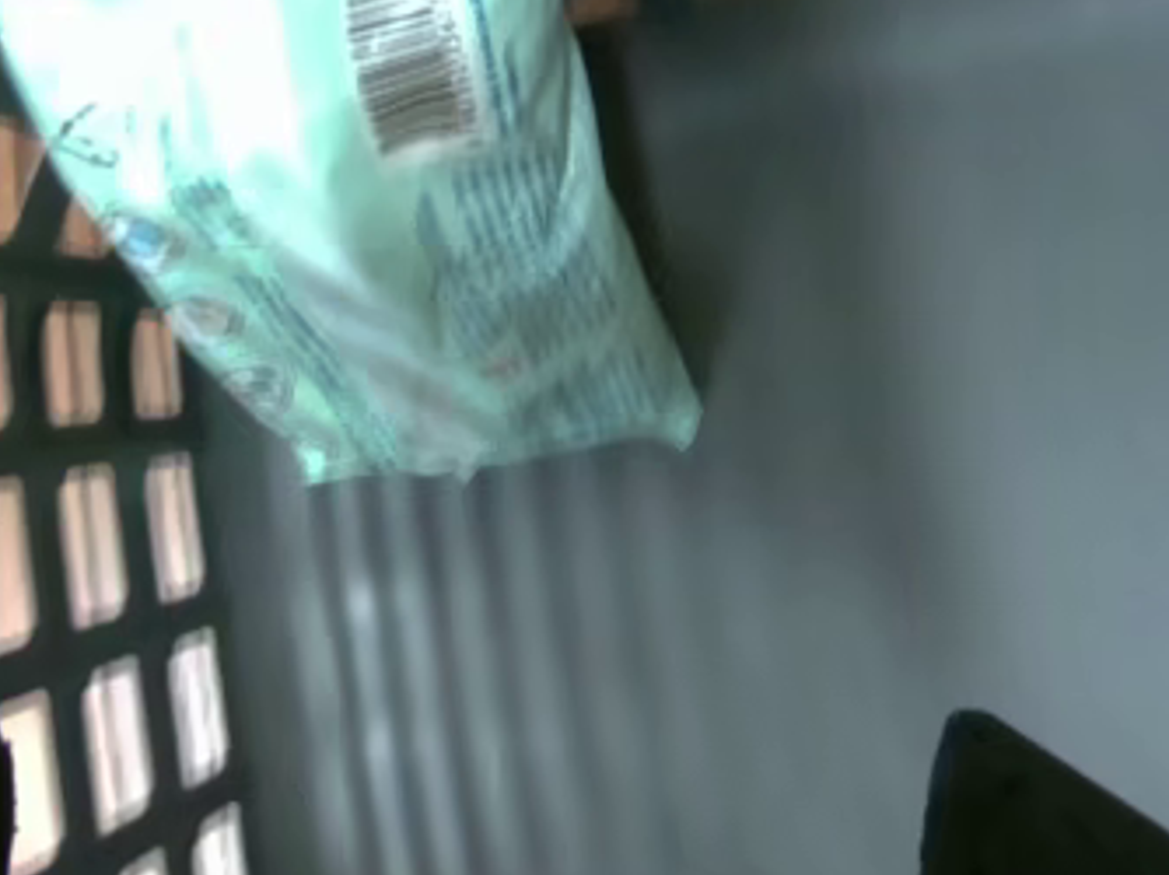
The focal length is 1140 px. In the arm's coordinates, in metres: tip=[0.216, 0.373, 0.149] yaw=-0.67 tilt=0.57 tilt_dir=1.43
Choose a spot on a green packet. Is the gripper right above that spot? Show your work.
Green packet: at (267, 8)
Going straight down, the gripper lands at: (657, 574)
Gap right in the image ≈ -0.038 m
Gap up in the image ≈ 0.081 m
Image right, in the arm's axes = (cos(yaw), sin(yaw)) = (cos(-0.67), sin(-0.67)) = (0.784, -0.621)
Image up, in the arm's axes = (-sin(yaw), cos(yaw)) = (0.621, 0.784)
Move = gap right × image right + gap up × image up = -0.038 × (0.784, -0.621) + 0.081 × (0.621, 0.784) = (0.021, 0.087) m
New position = tip + move = (0.216, 0.373) + (0.021, 0.087) = (0.237, 0.460) m
Distance to move = √(0.021² + 0.087²) = 0.089 m
Lined up (within 0.02 m)? 0.089 ≥ 0.02, so no
